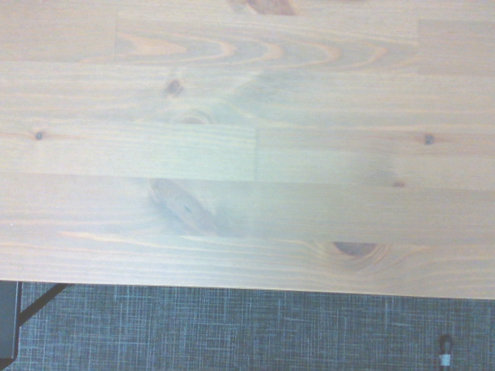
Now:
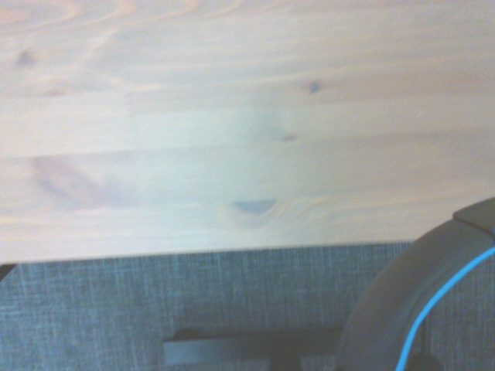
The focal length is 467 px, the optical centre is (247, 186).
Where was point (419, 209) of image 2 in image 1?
out of view
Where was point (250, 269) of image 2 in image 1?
[262, 356]
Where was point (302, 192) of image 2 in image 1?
[403, 242]
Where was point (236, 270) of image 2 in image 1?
[248, 355]
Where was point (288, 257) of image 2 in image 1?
[304, 347]
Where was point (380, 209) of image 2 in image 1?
[476, 268]
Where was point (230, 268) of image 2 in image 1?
[242, 353]
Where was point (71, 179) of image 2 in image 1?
[184, 205]
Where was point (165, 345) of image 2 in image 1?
out of view
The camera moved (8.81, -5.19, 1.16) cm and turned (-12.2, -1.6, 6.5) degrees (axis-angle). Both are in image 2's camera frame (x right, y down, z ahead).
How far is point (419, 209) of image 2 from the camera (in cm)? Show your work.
In image 1: out of view, so can't triangulate
Depth by eye: about 34.6 cm
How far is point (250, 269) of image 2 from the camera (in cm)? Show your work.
In image 1: (262, 356)
Lens distortion: small
Without the rotation = (262, 356) rotated by (12.2, 1.6, -6.5) degrees = (287, 247)
Parallax in x = 287 - 250 = 37 px
Pixels from centre = 287 - 247 = 40 px
Depth = (focal length * move right - pixels from centre * move ahead) / parallax = (467 * 8.81 - 40 * 1.16) / 37 = (4114.27 - 46.4) / 37 = 4067.87 / 37 = 109.9 cm
